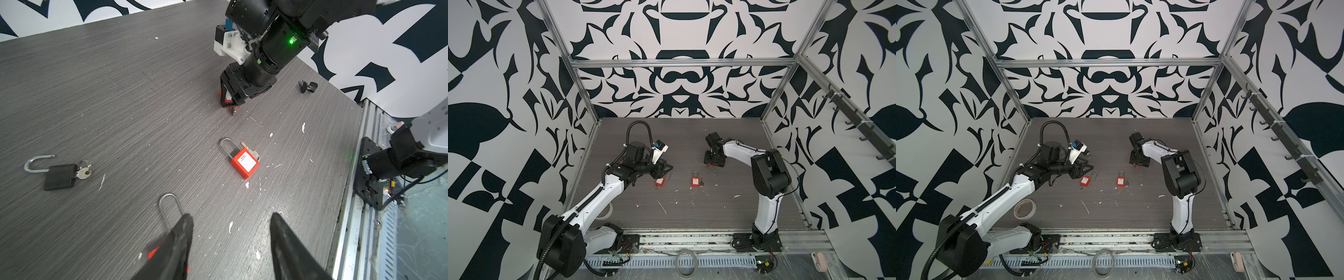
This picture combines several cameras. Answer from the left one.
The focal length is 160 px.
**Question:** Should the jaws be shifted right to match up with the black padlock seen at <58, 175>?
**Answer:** no

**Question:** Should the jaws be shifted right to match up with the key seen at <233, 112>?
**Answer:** yes

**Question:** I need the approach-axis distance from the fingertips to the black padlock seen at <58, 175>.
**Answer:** about 11.3 centimeters

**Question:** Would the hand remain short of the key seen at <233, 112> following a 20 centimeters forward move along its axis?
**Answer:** yes

